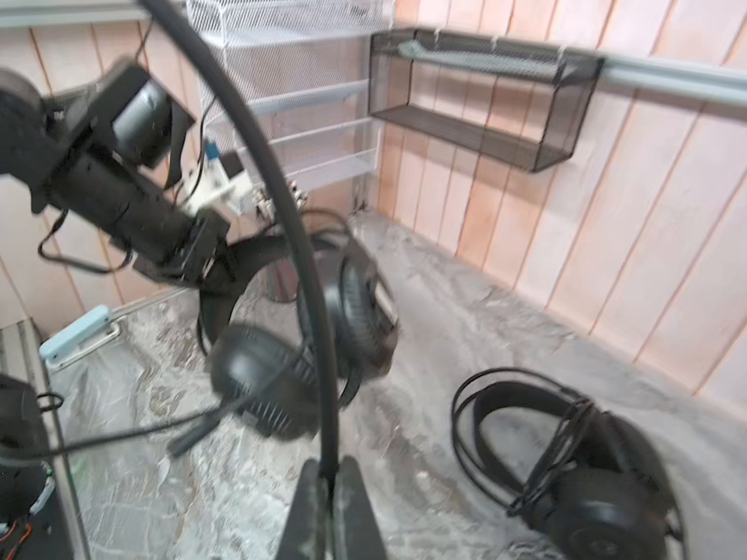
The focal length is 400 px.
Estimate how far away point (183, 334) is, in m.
0.659
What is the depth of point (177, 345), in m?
0.640
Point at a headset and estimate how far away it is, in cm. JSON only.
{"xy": [593, 495], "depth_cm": 37.0}
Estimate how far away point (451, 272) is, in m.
0.794
